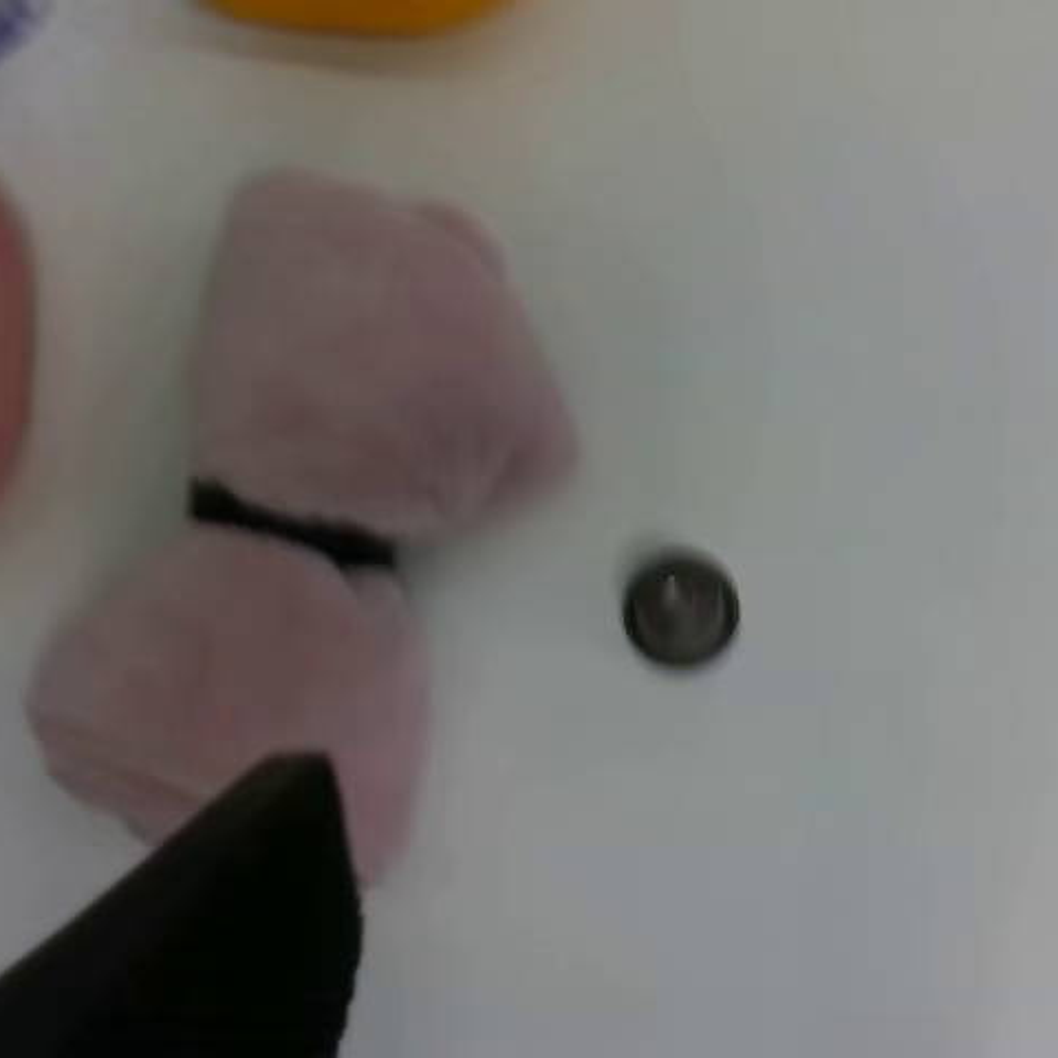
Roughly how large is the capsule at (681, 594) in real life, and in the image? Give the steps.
Real size ≈ 3.6 cm
Edges: (681, 549), (681, 668)
Apparent size = 668 − 549 = 119 px
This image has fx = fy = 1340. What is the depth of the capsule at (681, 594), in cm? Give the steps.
Depth = focal length × real size ÷ apparent size = 1340 × 3.6 ÷ 119 = 40.5 cm
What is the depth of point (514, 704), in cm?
39.8
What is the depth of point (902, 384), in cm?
42.2
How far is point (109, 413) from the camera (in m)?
0.411
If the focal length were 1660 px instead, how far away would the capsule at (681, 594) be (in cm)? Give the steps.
Depth = focal length × real size ÷ apparent size = 1660 × 3.6 ÷ 119 = 50.2 cm
